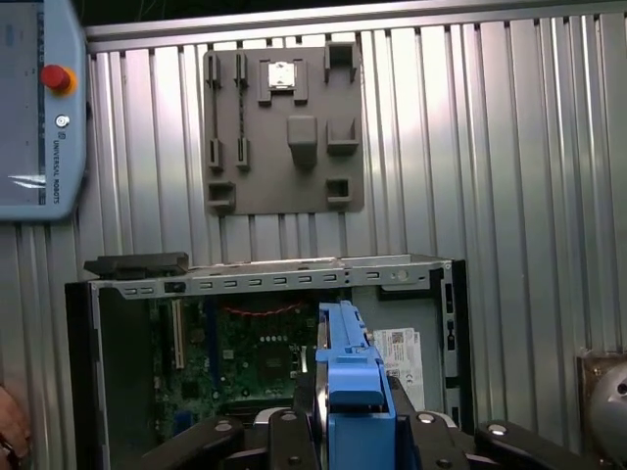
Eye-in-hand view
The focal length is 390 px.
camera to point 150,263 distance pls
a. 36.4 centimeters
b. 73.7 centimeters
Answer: a. 36.4 centimeters
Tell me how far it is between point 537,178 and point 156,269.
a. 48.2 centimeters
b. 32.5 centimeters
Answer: a. 48.2 centimeters
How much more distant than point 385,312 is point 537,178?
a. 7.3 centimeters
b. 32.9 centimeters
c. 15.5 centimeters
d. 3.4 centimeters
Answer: c. 15.5 centimeters
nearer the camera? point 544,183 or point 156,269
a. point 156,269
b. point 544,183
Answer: a. point 156,269
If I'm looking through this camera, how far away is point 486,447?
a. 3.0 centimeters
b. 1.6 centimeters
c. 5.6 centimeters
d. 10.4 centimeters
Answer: d. 10.4 centimeters
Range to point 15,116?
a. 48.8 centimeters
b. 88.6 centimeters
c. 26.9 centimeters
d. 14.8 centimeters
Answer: a. 48.8 centimeters
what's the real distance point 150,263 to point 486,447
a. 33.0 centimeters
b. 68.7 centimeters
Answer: a. 33.0 centimeters
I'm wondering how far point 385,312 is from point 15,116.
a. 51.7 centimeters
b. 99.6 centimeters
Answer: a. 51.7 centimeters
